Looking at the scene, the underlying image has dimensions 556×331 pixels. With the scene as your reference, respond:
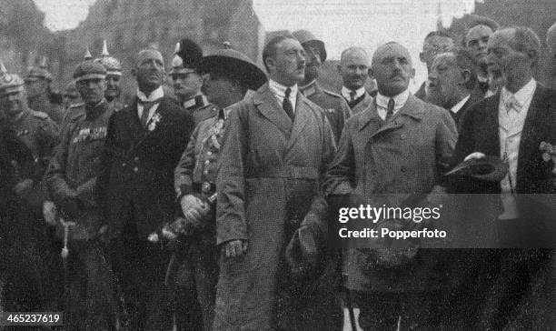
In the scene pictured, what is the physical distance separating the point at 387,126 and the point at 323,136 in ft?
1.20

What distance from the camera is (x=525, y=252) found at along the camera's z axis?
18.6 feet

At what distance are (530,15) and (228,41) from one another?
61.6 inches

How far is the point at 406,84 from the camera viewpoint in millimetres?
5688

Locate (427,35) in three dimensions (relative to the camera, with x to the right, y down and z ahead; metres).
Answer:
(0.78, -0.67, 6.01)

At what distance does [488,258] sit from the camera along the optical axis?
5.71m

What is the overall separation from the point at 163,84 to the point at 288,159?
3.18 feet

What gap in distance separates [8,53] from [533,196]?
9.65ft

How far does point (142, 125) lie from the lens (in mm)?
6188

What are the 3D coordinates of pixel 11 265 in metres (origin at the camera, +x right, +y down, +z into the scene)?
(-1.50, 0.56, 6.48)

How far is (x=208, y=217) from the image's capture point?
19.1 ft

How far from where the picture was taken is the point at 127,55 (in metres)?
6.27

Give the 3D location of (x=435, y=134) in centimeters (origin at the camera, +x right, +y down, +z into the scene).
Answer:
(77, -15, 564)

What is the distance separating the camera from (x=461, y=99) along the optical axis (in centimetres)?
593

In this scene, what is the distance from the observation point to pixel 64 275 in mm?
6375

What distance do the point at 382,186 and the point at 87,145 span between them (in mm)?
1713

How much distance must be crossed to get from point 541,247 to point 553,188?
12.1 inches

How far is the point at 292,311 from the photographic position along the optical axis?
5.73 meters
